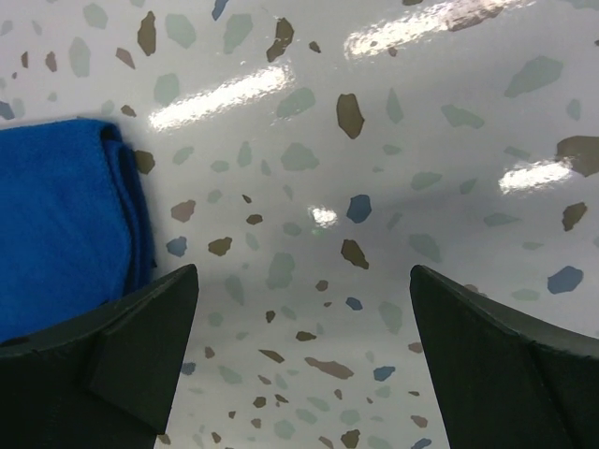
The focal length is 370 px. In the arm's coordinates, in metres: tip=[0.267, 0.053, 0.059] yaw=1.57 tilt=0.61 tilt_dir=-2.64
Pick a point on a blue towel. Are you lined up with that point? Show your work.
Blue towel: at (78, 247)
Where the gripper would land, going straight down: (335, 232)
Error right in the image ≈ -0.179 m
Error up in the image ≈ -0.029 m
Image right, in the arm's axes = (cos(yaw), sin(yaw)) = (cos(1.57), sin(1.57)) = (0.001, 1.000)
Image up, in the arm's axes = (-sin(yaw), cos(yaw)) = (-1.000, 0.001)
Move = error right * image right + error up * image up = -0.179 * (0.001, 1.000) + (-0.029) * (-1.000, 0.001) = (0.029, -0.179) m
Target = tip + move = (0.267, 0.053) + (0.029, -0.179) = (0.296, -0.126) m
Distance to move = sqrt(0.029^2 + (-0.179)^2) = 0.181 m
Lined up (within 0.02 m)? 0.181 >= 0.02, so no
